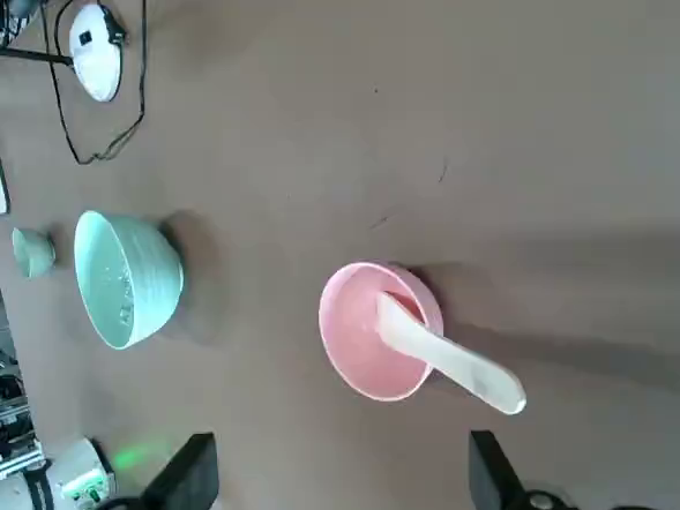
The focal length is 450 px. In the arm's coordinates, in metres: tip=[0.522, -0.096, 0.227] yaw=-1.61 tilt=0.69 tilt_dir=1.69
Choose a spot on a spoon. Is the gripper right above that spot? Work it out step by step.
Spoon: at (493, 383)
Spot straight below the gripper: (557, 299)
Error right in the image: about -0.002 m
Error up in the image: about -0.029 m
Image right, in the arm's axes = (cos(yaw), sin(yaw)) = (cos(-1.61), sin(-1.61)) = (-0.039, -0.999)
Image up, in the arm's axes = (-sin(yaw), cos(yaw)) = (0.999, -0.039)
Move = error right * image right + error up * image up = -0.002 * (-0.039, -0.999) + (-0.029) * (0.999, -0.039) = (-0.029, 0.003) m
New position = tip + move = (0.522, -0.096) + (-0.029, 0.003) = (0.493, -0.093) m
Distance to move = sqrt((-0.029)^2 + 0.003^2) = 0.029 m
Lined up (within 0.02 m)? 0.029 >= 0.02, so no
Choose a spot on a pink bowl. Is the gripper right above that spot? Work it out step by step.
Pink bowl: at (386, 375)
Spot straight below the gripper: (557, 299)
Error right in the image: about -0.131 m
Error up in the image: about -0.084 m
Image right, in the arm's axes = (cos(yaw), sin(yaw)) = (cos(-1.61), sin(-1.61)) = (-0.039, -0.999)
Image up, in the arm's axes = (-sin(yaw), cos(yaw)) = (0.999, -0.039)
Move = error right * image right + error up * image up = -0.131 * (-0.039, -0.999) + (-0.084) * (0.999, -0.039) = (-0.079, 0.134) m
New position = tip + move = (0.522, -0.096) + (-0.079, 0.134) = (0.443, 0.038) m
Distance to move = sqrt((-0.079)^2 + 0.134^2) = 0.156 m
Lined up (within 0.02 m)? 0.156 >= 0.02, so no
